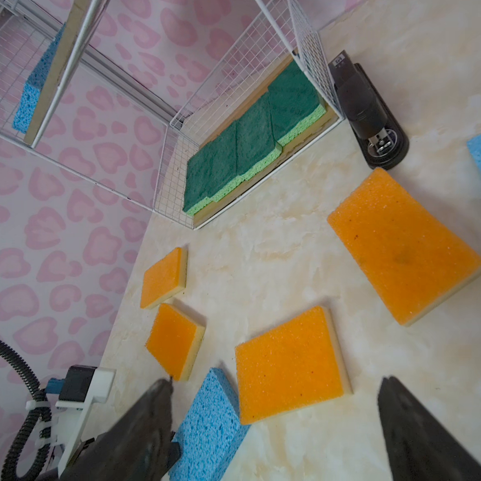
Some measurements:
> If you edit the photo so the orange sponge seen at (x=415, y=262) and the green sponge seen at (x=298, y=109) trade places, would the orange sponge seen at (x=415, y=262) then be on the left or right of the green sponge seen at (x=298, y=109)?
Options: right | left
left
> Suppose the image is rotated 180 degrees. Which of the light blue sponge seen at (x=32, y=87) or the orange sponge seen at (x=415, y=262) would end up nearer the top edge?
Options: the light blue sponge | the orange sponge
the orange sponge
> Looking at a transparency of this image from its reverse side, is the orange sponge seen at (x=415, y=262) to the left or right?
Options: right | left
left
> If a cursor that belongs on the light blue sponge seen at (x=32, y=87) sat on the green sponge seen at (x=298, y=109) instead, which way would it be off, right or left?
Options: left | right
right
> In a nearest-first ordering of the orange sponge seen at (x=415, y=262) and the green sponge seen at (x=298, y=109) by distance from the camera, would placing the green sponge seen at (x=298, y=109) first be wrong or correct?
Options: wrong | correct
wrong
